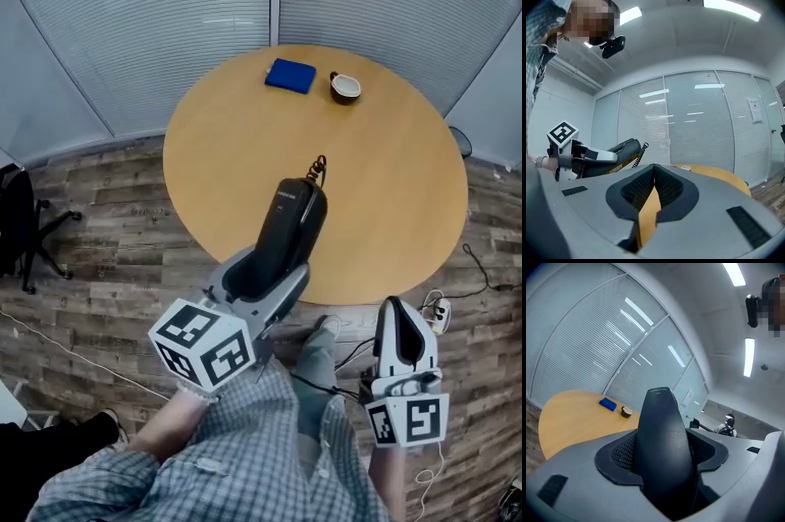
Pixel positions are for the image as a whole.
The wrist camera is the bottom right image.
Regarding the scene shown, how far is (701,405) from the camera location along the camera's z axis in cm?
273.1

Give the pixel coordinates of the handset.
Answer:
(662, 449)

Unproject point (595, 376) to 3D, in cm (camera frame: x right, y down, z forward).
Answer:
(-74.7, -20.0, 80.4)

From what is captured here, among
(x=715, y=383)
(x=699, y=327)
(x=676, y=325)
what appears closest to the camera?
(x=676, y=325)

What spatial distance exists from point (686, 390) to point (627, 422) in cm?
159.4

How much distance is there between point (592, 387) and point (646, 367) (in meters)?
0.794

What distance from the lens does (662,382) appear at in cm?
137.3

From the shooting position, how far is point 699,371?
1912 millimetres

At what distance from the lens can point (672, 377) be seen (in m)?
1.458

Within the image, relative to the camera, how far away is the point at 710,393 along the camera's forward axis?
109.23 inches

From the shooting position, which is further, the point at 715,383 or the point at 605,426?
the point at 715,383

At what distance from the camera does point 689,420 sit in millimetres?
2478

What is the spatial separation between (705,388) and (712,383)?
56.9cm

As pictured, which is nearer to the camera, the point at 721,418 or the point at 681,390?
the point at 681,390

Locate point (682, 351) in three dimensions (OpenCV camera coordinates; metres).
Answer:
(0.544, -0.836, 1.389)

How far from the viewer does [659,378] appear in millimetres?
1317

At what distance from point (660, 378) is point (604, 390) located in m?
0.883

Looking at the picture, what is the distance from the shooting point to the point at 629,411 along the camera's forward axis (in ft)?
2.293
